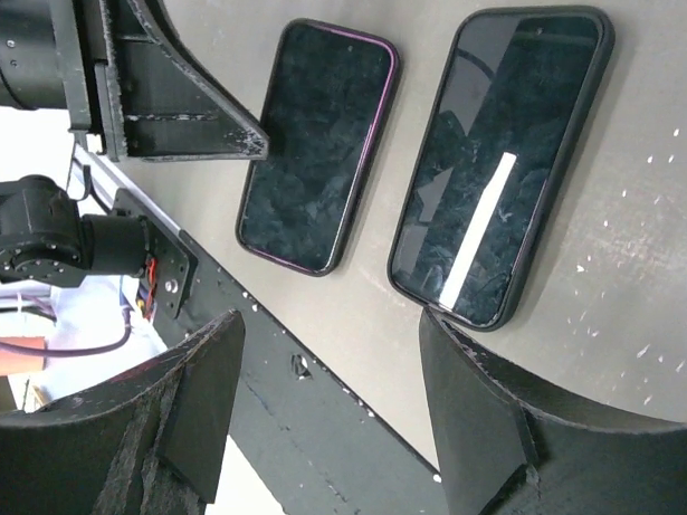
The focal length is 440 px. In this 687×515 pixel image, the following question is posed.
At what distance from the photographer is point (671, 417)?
0.171m

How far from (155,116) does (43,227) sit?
0.206m

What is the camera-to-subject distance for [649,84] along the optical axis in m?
0.178

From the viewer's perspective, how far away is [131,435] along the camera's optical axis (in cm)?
6.6

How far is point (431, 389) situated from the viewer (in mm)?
128

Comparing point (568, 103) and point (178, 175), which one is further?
point (178, 175)

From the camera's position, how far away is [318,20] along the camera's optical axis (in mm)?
310

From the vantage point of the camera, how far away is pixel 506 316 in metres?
0.207

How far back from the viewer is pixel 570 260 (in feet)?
0.647

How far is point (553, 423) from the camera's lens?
0.060m

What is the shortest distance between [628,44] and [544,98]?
0.038 meters

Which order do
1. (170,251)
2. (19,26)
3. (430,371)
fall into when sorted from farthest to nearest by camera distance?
(170,251), (19,26), (430,371)

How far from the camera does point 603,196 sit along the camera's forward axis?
188 mm

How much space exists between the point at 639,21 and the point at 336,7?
0.188 meters

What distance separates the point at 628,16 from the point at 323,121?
6.67 inches

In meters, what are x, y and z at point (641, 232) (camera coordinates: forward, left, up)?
(0.179, -0.123, 0.010)

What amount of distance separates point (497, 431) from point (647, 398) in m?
0.141

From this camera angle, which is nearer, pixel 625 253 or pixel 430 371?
pixel 430 371

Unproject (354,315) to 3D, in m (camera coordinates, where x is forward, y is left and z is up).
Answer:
(0.283, -0.007, -0.038)

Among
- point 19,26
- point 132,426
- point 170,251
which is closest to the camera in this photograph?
point 132,426

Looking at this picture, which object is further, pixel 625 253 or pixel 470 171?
pixel 470 171

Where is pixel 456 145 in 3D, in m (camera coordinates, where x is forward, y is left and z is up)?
(0.224, -0.058, 0.057)
